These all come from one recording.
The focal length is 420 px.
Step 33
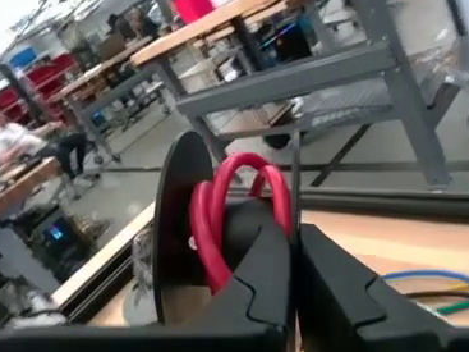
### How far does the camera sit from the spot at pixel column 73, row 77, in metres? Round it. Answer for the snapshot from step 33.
5.1 m, roughly.

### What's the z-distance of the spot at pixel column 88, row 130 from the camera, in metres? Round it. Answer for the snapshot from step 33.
It's 4.9 m away.

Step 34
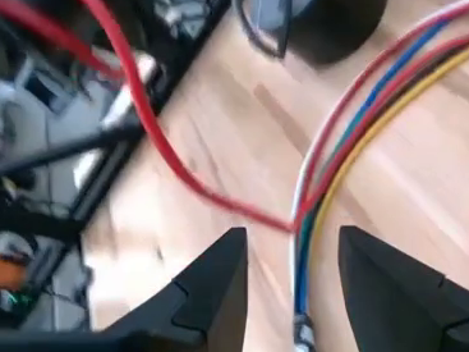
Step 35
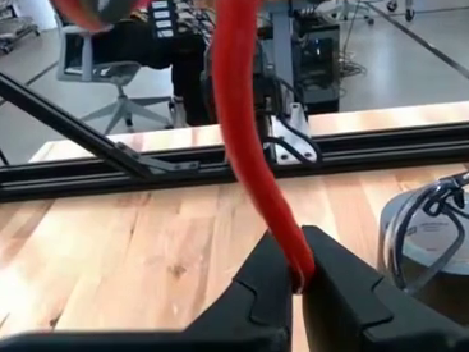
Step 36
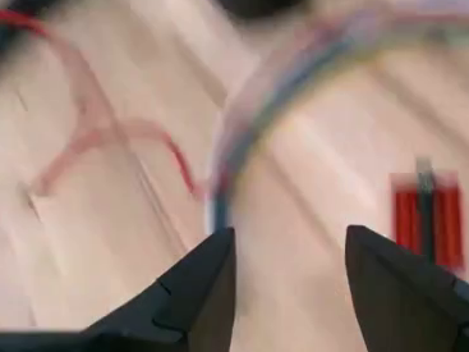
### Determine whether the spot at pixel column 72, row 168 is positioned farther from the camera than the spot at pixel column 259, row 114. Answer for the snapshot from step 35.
Yes.

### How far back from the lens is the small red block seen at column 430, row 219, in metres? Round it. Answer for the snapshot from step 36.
The small red block seen at column 430, row 219 sits about 0.3 m away.

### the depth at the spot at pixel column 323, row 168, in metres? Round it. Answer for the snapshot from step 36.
Close to 0.3 m.

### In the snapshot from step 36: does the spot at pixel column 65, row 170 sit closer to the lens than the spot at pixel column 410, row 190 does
No.

